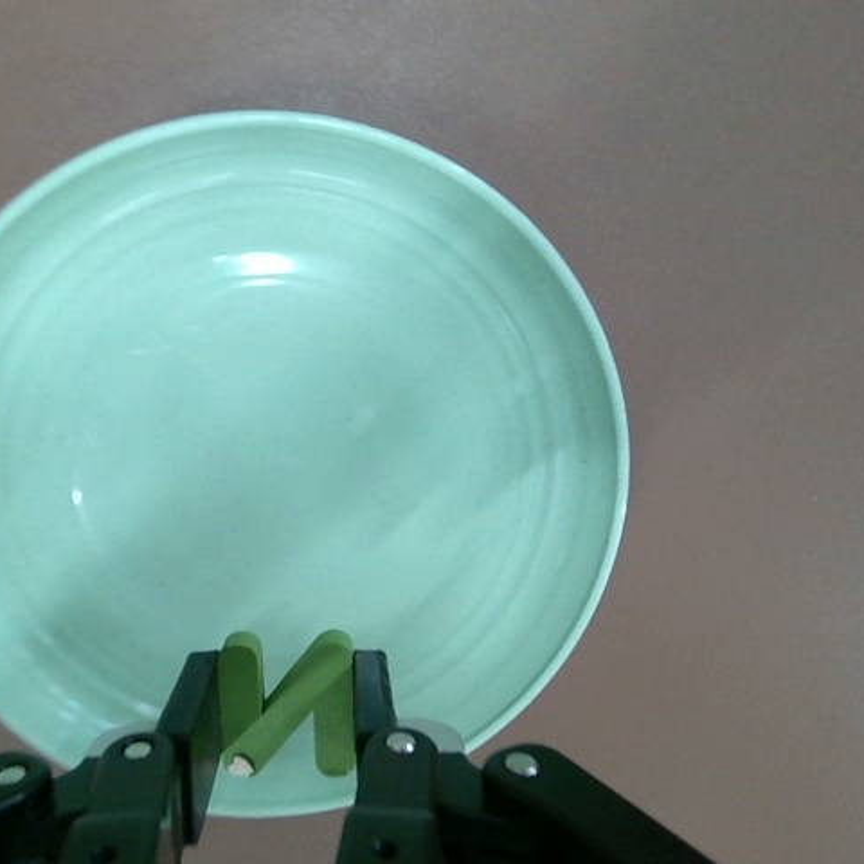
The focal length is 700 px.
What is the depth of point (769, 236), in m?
0.21
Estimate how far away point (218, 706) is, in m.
0.15
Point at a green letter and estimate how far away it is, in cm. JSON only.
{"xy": [287, 704], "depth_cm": 15.2}
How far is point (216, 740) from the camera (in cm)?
14.8
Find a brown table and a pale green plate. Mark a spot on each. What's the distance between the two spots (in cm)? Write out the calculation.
Brown table: at (760, 216), depth ≈ 20.5 cm
Pale green plate: at (114, 452), depth ≈ 20.4 cm
Gap across the image ≈ 20.3 cm
Depth gap = 20.5 - 20.4 = 0.1 cm
Straight-line distance = sqrt(gap across the image^2 + depth gap^2) = sqrt(20.3^2 + 0.1^2) = 20.3 cm
